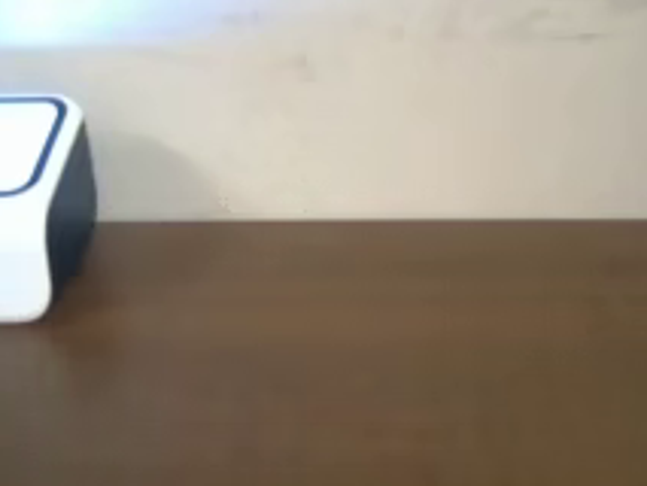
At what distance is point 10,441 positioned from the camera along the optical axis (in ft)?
1.431

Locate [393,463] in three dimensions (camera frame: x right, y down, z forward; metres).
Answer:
(0.030, 0.092, 0.405)

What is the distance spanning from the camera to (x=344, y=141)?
2.064 feet

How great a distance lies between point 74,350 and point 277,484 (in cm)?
16.1

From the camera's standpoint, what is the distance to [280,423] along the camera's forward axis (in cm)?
43.6

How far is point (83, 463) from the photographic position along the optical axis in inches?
16.47

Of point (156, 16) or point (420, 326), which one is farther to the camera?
point (156, 16)

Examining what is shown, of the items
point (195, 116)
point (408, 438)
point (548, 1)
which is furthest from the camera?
point (195, 116)

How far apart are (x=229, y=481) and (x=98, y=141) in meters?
0.311

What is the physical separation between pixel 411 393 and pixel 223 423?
8.8cm

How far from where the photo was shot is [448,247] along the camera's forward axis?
0.600 m

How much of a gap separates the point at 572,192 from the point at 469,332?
0.557 ft

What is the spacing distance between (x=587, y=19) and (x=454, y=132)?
0.339 feet

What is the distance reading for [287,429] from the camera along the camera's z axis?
431mm

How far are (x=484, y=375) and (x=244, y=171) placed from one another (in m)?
0.245

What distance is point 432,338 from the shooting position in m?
0.499

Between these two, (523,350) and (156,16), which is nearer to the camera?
(523,350)

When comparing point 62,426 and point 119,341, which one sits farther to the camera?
point 119,341

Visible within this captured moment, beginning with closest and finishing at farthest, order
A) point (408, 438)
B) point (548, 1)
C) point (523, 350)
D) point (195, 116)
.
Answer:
point (408, 438) < point (523, 350) < point (548, 1) < point (195, 116)

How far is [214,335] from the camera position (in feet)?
1.685

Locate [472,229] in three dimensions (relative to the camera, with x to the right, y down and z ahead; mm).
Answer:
(95, -8, 623)

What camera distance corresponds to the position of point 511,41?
1.950 feet

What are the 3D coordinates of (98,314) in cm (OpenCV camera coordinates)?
(-12.0, 4.0, 54.2)
